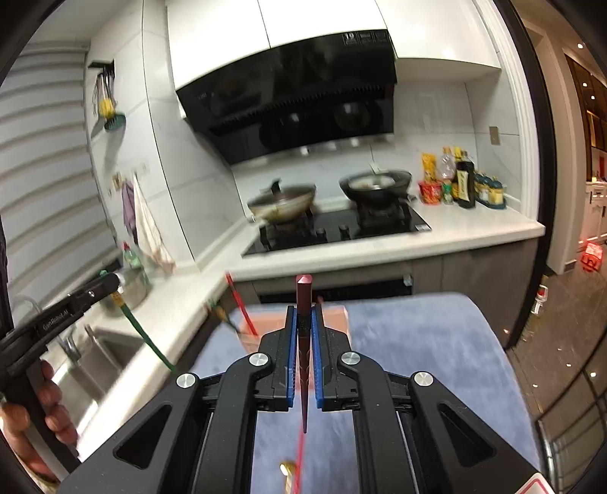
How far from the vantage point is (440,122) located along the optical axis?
0.978 m

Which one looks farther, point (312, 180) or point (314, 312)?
point (312, 180)

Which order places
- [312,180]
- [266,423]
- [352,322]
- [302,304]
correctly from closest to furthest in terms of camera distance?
1. [302,304]
2. [266,423]
3. [352,322]
4. [312,180]

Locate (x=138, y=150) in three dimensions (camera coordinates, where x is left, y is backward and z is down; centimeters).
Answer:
(66.3, -69.3, -41.6)

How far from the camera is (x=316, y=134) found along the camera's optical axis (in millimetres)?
1033

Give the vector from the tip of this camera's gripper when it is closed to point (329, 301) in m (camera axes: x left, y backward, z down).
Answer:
(-0.093, -0.742, 0.138)

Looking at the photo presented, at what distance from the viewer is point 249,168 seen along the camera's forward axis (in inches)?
49.57

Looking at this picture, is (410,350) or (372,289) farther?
(372,289)

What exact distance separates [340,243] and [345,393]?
802mm

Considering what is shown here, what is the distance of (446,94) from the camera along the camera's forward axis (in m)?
0.893

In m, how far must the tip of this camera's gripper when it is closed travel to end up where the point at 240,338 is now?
0.288

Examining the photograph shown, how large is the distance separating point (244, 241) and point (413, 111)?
3.701 ft

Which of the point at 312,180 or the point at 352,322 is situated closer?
the point at 352,322

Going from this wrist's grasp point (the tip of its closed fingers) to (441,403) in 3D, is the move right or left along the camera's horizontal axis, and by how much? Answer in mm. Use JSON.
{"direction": "right", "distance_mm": 41}

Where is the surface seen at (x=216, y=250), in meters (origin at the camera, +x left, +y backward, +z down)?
(0.404, -1.021, -0.020)

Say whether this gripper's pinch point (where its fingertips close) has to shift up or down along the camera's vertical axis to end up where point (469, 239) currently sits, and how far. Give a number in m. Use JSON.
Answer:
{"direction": "up", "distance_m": 0.091}

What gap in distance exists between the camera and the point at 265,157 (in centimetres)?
116.0

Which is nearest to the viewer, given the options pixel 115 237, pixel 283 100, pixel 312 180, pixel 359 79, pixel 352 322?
pixel 352 322

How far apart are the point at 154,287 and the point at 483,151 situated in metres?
1.789

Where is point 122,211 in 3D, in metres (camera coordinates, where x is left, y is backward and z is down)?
(0.837, -0.826, -0.201)

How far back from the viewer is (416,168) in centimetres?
112.1

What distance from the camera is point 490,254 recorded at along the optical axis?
685mm

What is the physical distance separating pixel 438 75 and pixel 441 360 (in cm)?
136.7

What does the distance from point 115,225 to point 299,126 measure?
3.338 feet

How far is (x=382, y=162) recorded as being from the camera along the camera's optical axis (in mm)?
1141

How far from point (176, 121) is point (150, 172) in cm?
26.2
